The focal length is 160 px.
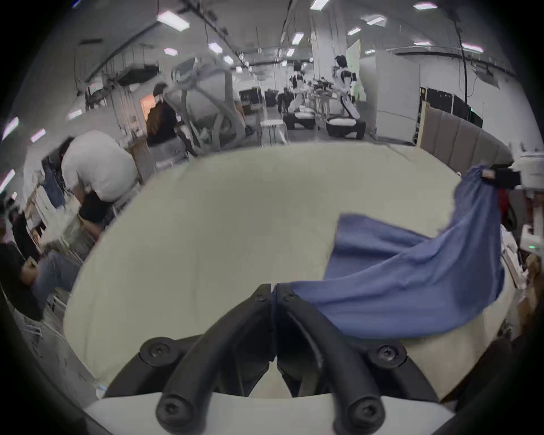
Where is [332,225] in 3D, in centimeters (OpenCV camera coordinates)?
(14.8, 1.9, 38.3)

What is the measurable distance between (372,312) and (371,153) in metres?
0.81

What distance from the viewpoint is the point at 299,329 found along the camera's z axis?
6.8cm

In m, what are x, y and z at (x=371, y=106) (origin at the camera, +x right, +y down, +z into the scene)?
(1.881, -2.113, 2.195)

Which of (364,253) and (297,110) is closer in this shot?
(364,253)

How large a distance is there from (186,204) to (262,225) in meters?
0.33

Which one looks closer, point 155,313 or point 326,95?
point 155,313

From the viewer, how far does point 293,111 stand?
301.4 centimetres

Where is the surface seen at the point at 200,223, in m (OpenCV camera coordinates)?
(-0.215, 0.016, 0.450)

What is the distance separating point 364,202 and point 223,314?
46.0cm

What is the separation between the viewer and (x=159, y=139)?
1069 millimetres

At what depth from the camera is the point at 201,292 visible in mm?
289

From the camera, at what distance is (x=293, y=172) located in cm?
61.1

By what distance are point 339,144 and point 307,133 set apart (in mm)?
2422

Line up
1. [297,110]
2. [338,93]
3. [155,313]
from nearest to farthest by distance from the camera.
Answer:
[155,313], [338,93], [297,110]

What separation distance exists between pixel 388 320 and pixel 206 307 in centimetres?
33.8

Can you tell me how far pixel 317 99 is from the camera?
292.0 centimetres

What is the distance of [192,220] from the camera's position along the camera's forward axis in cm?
46.4

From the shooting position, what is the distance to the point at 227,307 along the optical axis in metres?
0.26

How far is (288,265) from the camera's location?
319mm

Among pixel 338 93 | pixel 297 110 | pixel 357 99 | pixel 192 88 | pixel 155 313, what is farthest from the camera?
pixel 297 110

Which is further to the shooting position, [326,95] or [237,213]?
[326,95]

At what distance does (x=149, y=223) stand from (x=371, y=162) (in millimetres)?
979
